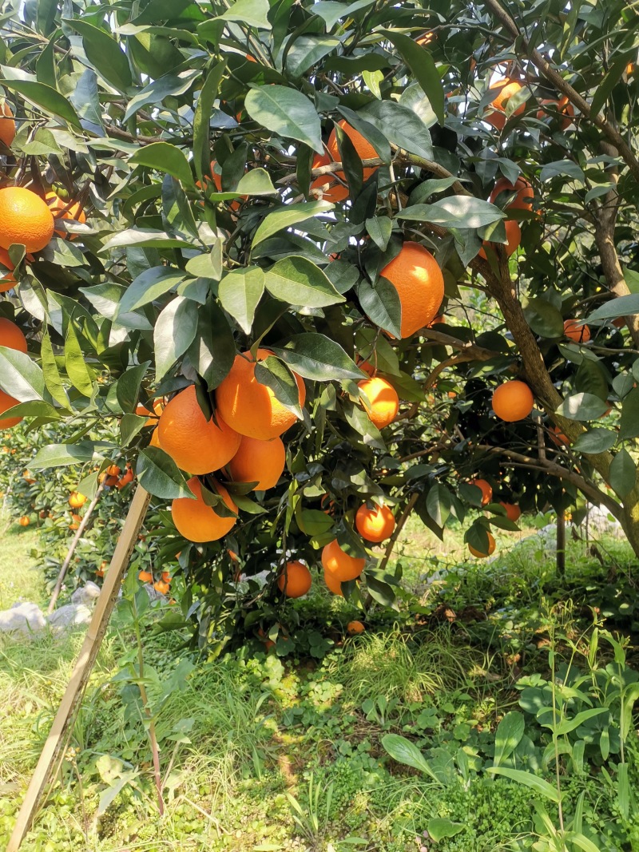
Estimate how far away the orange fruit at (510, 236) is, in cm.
106.3
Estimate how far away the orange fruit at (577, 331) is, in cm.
140.3
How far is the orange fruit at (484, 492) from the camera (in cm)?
186.0
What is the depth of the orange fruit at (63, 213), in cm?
105.4
